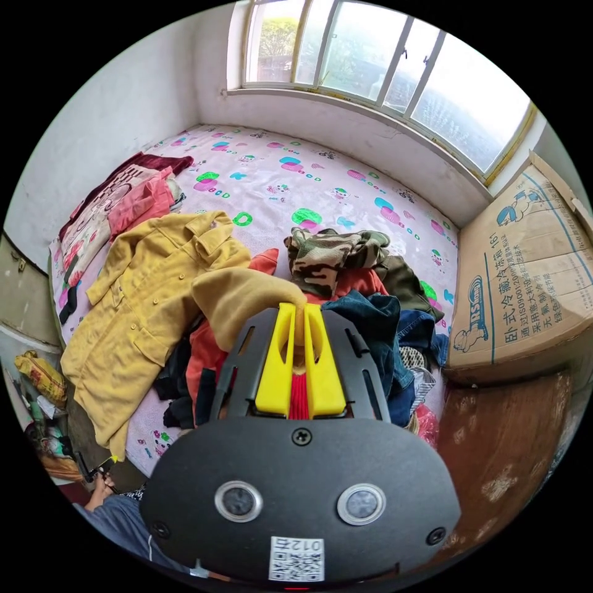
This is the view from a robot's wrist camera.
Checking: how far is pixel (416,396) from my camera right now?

0.430 meters.

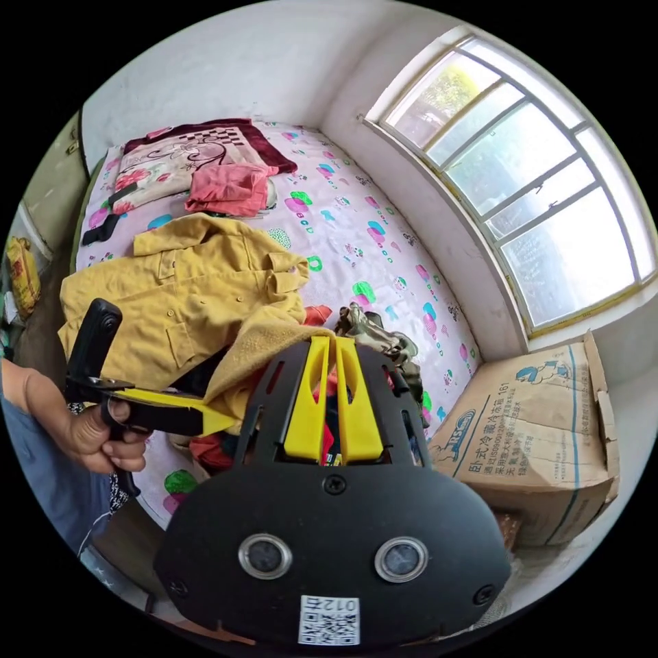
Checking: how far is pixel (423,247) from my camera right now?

1.592 meters.

